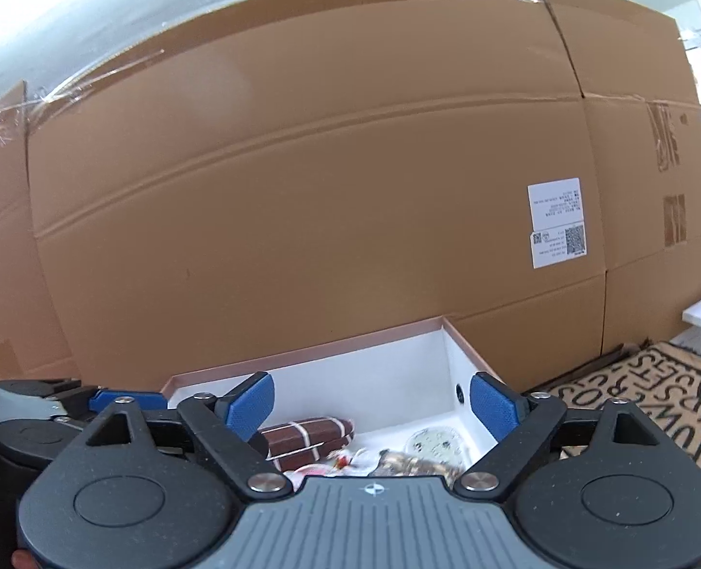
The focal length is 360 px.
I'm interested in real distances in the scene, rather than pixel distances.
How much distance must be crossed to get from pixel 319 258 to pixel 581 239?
0.969ft

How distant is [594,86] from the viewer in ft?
1.03

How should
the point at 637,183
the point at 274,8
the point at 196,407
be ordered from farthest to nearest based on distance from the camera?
the point at 637,183 > the point at 274,8 > the point at 196,407

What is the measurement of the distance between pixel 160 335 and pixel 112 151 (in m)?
0.20

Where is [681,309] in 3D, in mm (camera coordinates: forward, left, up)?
(398, -527, -38)

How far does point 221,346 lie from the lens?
356 millimetres

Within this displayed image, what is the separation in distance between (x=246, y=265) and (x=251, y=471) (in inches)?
11.70

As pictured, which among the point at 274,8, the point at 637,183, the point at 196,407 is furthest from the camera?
the point at 637,183

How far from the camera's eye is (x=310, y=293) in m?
0.35

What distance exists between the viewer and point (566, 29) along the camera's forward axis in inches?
11.71

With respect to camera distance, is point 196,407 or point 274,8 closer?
point 196,407

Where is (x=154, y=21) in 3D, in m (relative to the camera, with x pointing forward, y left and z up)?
(0.283, 0.228, 0.296)

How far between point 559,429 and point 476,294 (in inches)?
11.70

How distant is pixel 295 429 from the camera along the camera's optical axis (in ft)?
1.04

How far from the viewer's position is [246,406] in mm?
105

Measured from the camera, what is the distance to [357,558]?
0.04m

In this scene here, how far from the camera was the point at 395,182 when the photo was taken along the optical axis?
329mm

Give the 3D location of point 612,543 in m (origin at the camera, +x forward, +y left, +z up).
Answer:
(0.032, -0.038, -0.038)

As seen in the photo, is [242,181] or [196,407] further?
[242,181]

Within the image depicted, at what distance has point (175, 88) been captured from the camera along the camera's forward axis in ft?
0.98

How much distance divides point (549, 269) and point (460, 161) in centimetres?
15.6

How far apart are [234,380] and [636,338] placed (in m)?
0.53

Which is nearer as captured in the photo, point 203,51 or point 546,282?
point 203,51
